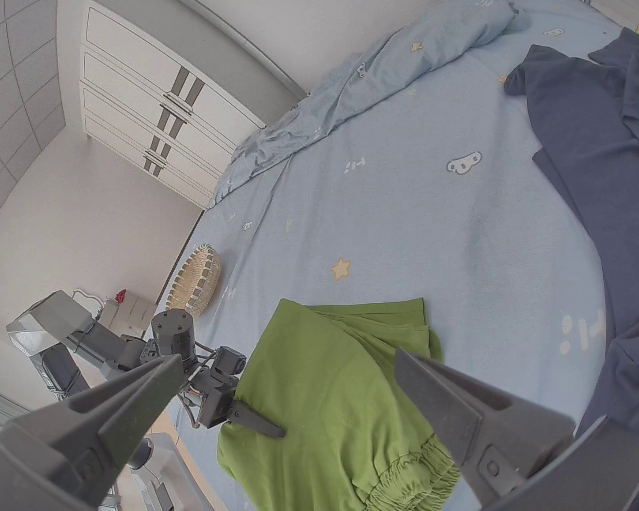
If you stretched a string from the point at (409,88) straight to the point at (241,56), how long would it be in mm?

About 1417 mm.

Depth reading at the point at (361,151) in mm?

478 mm, roughly.

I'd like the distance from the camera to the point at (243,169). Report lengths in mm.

It's about 979 mm away.

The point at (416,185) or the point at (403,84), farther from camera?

The point at (403,84) sits farther back.

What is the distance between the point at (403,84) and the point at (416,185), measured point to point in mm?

About 356 mm.

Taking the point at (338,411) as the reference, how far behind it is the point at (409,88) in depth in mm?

By about 243 mm.

